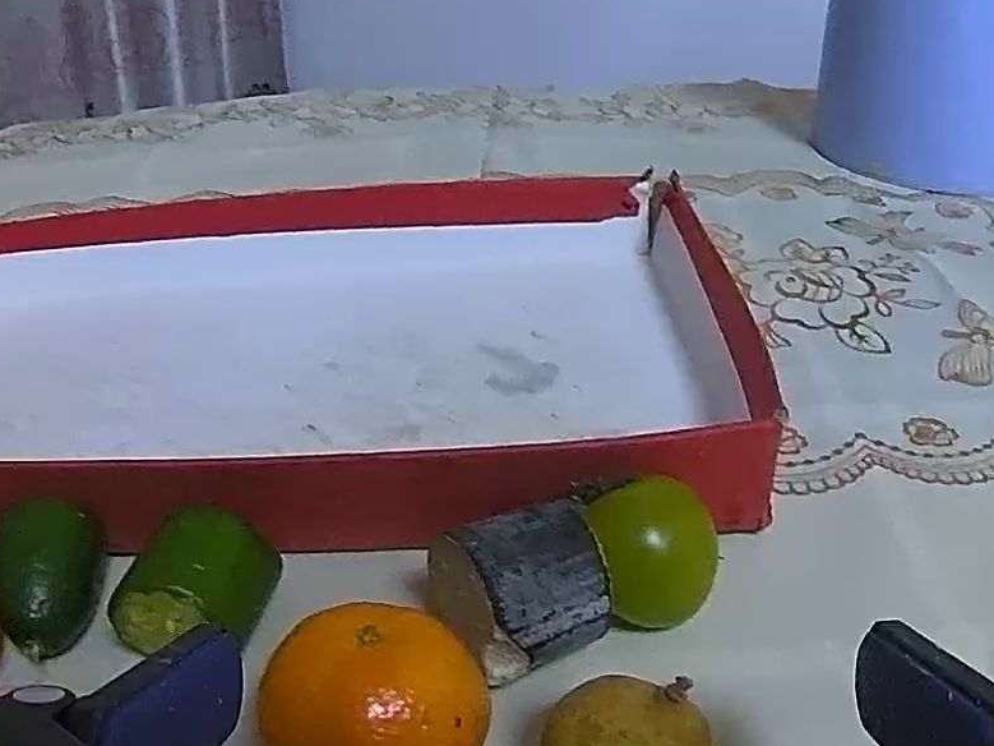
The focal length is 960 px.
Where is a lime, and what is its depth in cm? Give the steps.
Location: (662, 548)
Edges: (636, 477), (678, 626)
Span in the image = √((678 − 636)² + (626 − 477)²) = 155 px
True span ≈ 3.6 cm
Depth = focal length × true span ÷ span in the image = 960 × 3.6 ÷ 155 = 22.3 cm
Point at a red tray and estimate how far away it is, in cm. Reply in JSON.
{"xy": [254, 501], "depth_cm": 23.0}
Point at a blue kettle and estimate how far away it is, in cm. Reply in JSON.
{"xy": [969, 3], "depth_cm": 47.1}
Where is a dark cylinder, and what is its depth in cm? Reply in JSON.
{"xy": [528, 586], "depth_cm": 19.6}
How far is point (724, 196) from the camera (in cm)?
49.3
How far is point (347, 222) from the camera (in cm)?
39.2
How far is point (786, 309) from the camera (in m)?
0.37
